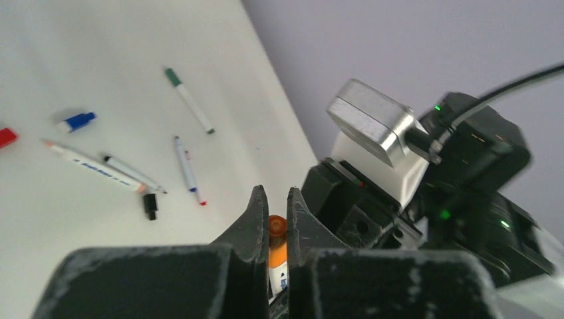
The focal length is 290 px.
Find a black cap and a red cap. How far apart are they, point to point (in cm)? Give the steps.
Black cap: pixel (151, 205), depth ≈ 36.0 cm
Red cap: pixel (7, 137), depth ≈ 27.6 cm
Gap in the image plane ≈ 12.9 cm
Depth gap = 36.0 - 27.6 = 8.4 cm
Distance = √(gap in the image plane² + depth gap²) = √(12.9² + 8.4²) = 15.4 cm
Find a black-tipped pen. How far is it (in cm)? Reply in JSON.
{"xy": [133, 174], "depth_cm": 35.6}
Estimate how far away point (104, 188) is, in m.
0.332
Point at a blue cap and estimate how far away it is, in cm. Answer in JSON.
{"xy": [76, 121], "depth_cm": 32.8}
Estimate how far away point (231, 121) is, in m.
0.516
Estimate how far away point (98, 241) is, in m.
0.311
